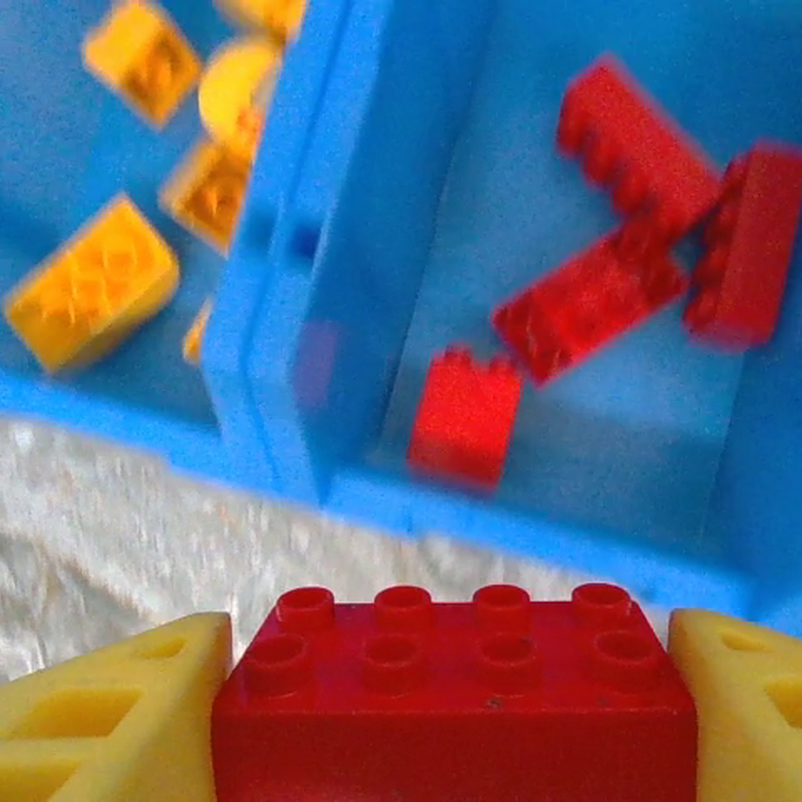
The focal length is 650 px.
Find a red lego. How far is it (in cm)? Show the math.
Location: (500, 697)
Edges: (221, 693), (687, 693)
Span in the image = 687 - 221 = 466 px
Actual span ~ 5.7 cm
Depth = focal length * actual span / span in the image = 650 * 5.7 / 466 = 8.0 cm
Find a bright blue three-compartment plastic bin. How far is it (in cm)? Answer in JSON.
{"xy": [782, 485], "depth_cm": 18.9}
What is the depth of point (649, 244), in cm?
22.6
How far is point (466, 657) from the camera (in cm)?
8.5
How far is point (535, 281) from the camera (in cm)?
25.1
